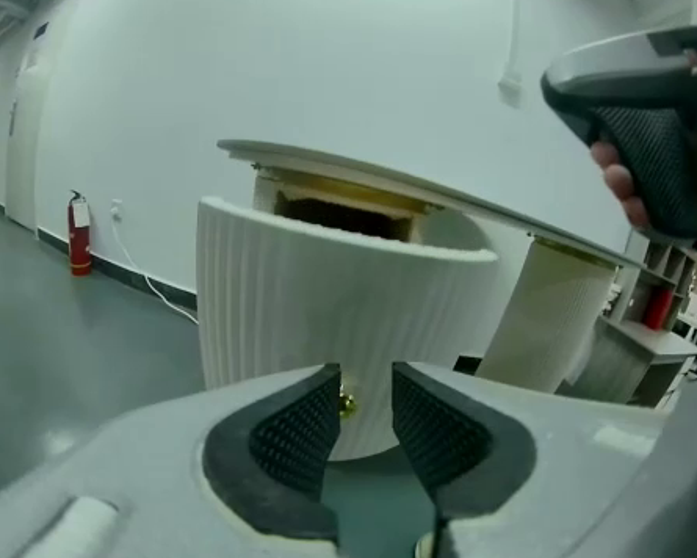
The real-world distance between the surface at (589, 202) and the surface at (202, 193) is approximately 178 centimetres.
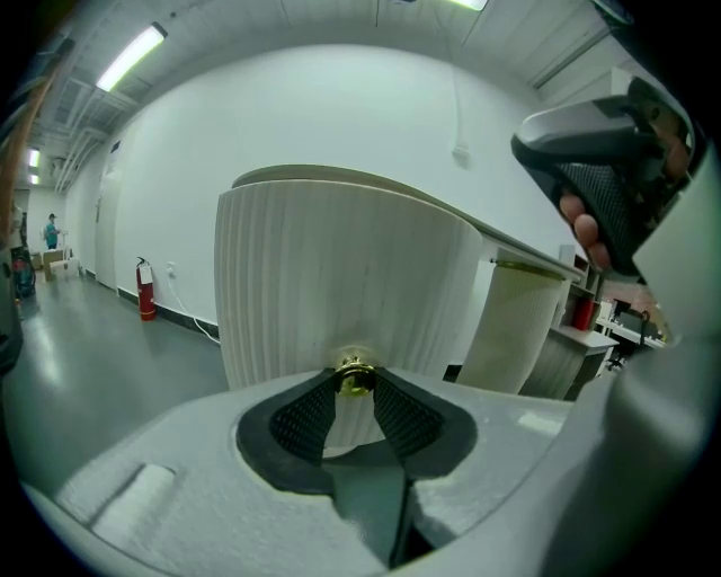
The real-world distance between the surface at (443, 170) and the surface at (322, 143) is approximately 63 centimetres.
